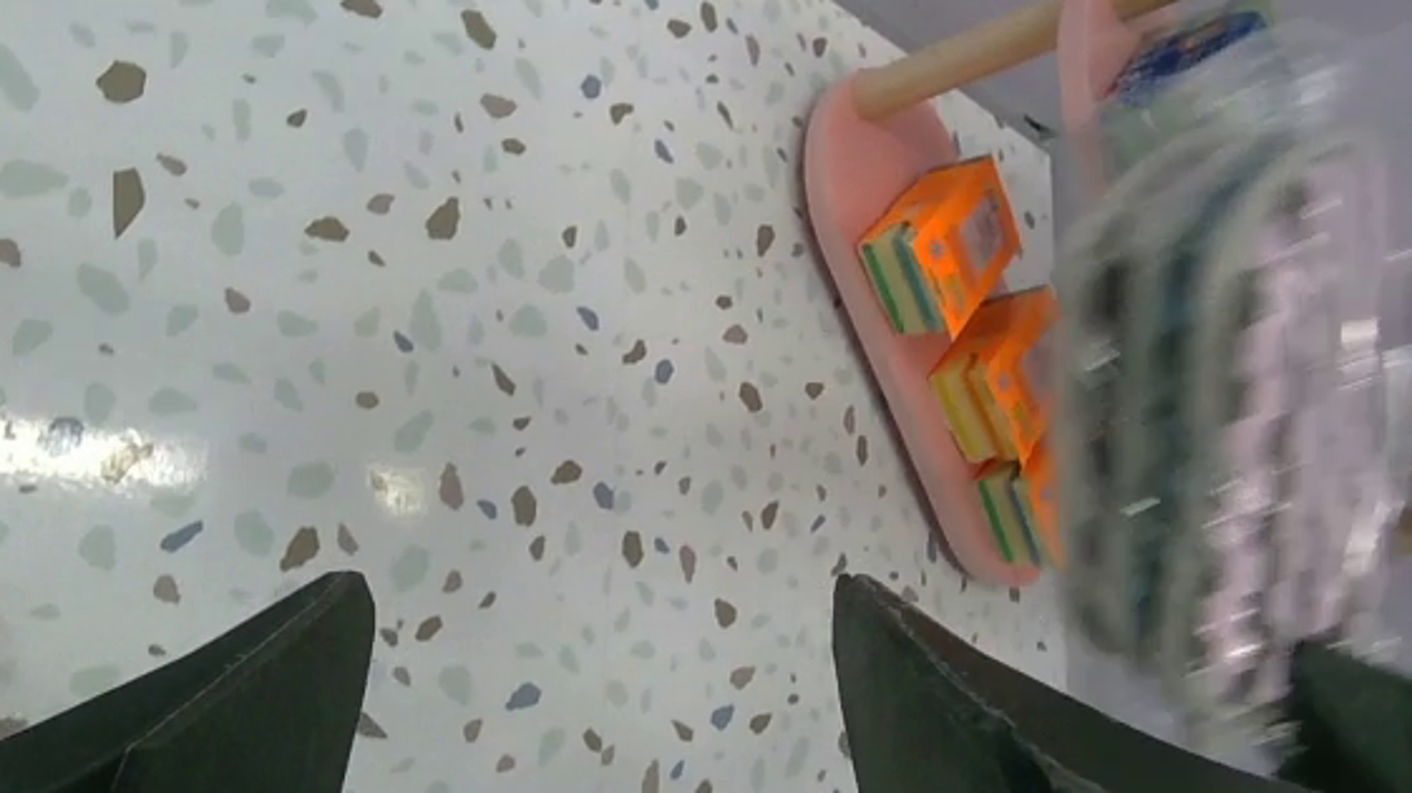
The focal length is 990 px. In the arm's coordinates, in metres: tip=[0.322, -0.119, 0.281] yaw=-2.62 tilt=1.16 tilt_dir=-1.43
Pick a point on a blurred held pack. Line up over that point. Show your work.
Blurred held pack: at (1227, 358)
Where the gripper would land: (119, 594)
Error right in the picture ~ 0.160 m
Error up in the picture ~ 0.056 m
Picture right, in the arm's axes = (cos(yaw), sin(yaw)) = (cos(-2.62), sin(-2.62)) = (-0.867, -0.498)
Picture up, in the arm's axes = (-sin(yaw), cos(yaw)) = (0.498, -0.867)
Move = error right * picture right + error up * picture up = 0.160 * (-0.867, -0.498) + 0.056 * (0.498, -0.867) = (-0.111, -0.128) m
New position = tip + move = (0.322, -0.119) + (-0.111, -0.128) = (0.211, -0.247) m
Distance to move = sqrt((-0.111)**2 + (-0.128)**2) = 0.169 m
Lined up to begin with (within 0.02 m)? 0.169 >= 0.02, so no
